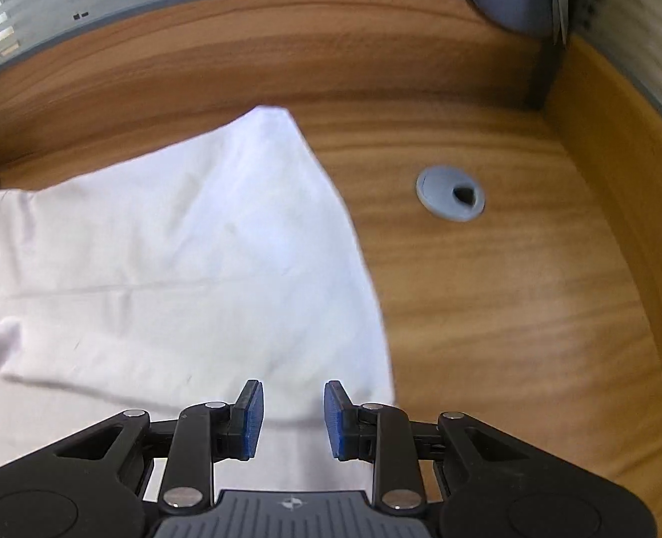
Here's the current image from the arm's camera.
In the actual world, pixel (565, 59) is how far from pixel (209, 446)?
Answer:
47.0 cm
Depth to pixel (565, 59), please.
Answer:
Roughly 31.0 cm.
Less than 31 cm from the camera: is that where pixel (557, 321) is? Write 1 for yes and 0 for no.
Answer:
1
